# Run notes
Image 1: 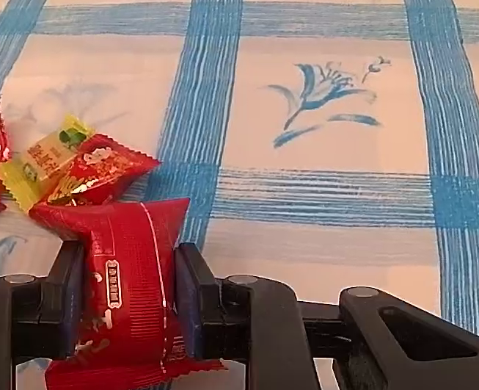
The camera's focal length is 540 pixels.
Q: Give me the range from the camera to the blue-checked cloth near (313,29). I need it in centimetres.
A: 27.5 cm
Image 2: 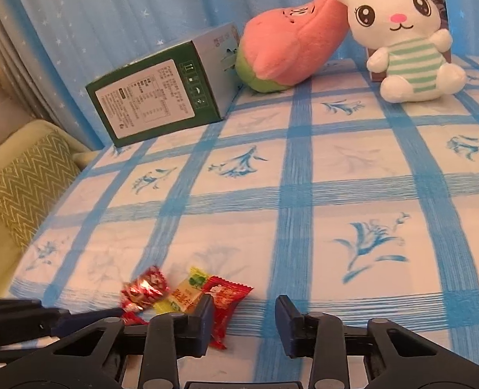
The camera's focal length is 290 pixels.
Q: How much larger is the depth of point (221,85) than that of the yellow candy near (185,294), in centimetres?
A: 23.9 cm
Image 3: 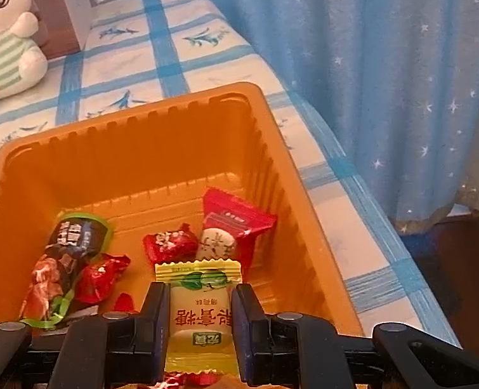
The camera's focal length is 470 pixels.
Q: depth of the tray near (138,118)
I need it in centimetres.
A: 36.0 cm
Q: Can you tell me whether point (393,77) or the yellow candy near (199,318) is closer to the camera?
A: the yellow candy near (199,318)
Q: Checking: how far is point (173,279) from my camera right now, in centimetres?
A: 15.0 cm
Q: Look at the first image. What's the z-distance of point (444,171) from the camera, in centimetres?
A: 21.7 cm
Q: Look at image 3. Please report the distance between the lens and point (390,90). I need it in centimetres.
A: 93.1 cm
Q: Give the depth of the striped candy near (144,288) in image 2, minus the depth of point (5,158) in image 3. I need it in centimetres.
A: -14.2 cm
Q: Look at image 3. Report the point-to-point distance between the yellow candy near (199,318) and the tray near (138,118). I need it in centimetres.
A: 25.0 cm
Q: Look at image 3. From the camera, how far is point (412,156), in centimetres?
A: 106.6 cm
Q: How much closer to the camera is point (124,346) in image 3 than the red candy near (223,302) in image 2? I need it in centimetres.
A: 8.3 cm
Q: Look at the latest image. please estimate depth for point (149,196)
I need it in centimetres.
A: 38.5 cm
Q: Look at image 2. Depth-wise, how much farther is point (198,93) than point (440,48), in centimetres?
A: 13.3 cm
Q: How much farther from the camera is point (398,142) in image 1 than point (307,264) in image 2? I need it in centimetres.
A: 3.5 cm
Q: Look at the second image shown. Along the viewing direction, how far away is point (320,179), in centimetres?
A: 25.5 cm
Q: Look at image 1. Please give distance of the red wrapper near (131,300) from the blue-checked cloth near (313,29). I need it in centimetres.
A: 19.6 cm
